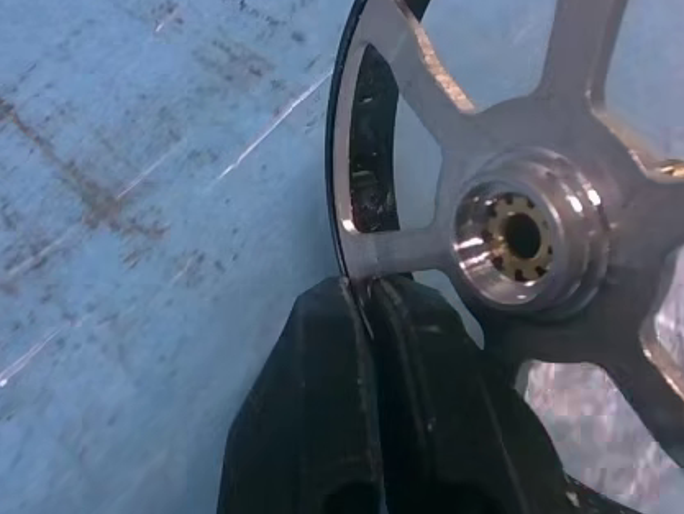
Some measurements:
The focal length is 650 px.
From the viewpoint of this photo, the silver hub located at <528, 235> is 8.1 cm away.
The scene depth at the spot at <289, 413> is 6.7 cm.
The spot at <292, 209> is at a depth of 12.9 cm.
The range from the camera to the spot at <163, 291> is 12.3 cm.
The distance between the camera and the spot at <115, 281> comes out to 12.4 cm.
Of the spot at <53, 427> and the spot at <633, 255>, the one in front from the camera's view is the spot at <633, 255>.
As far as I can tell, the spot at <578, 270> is 7.8 cm from the camera.
